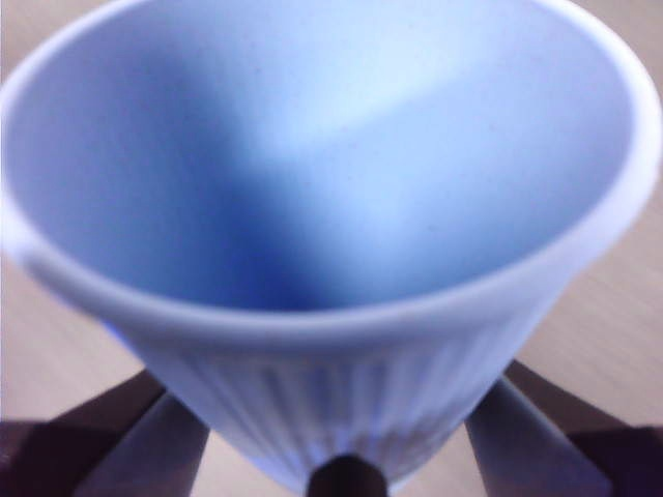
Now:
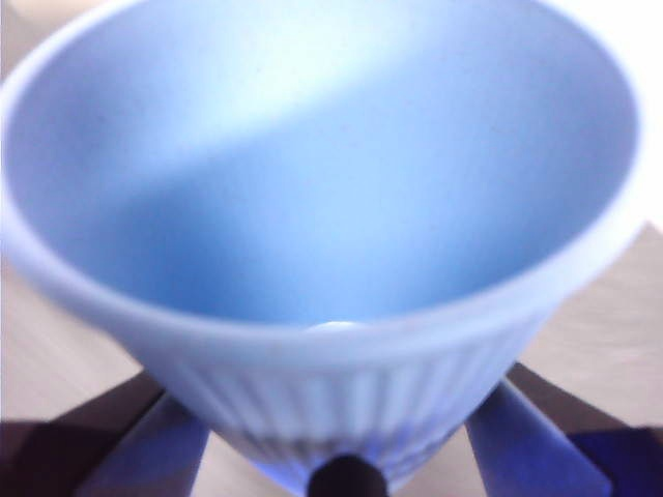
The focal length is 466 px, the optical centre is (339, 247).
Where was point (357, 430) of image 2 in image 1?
moved
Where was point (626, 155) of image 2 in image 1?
moved
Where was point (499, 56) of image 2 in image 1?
out of view
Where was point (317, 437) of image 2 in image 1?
moved
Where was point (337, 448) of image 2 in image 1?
moved
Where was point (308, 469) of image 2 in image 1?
moved
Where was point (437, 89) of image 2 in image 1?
out of view
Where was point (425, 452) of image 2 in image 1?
on the gripper
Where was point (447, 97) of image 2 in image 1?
out of view
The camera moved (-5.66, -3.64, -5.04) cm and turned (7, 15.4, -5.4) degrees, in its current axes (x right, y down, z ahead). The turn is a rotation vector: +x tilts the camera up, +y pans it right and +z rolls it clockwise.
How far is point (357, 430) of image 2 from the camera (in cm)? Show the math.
In image 1: it moved, so can't triangulate
Estimated depth: about 7.5 cm
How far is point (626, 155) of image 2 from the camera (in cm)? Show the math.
In image 1: it moved, so can't triangulate
Estimated depth: about 6.5 cm
